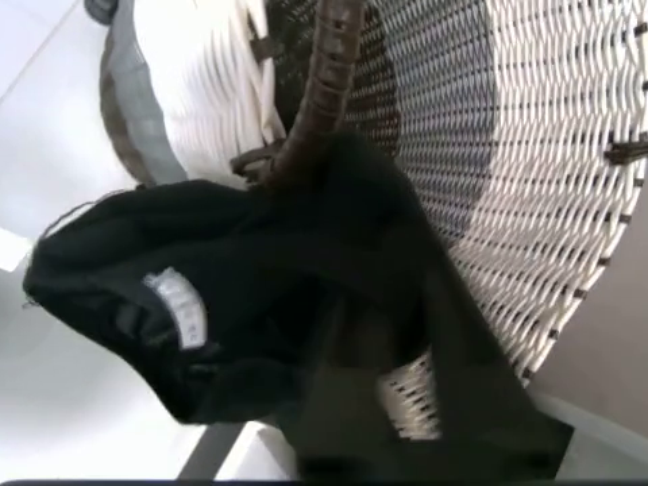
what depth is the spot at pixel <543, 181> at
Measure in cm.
37.1 centimeters
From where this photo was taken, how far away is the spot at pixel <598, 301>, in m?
0.860 meters
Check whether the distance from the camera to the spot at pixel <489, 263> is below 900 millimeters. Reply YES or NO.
YES
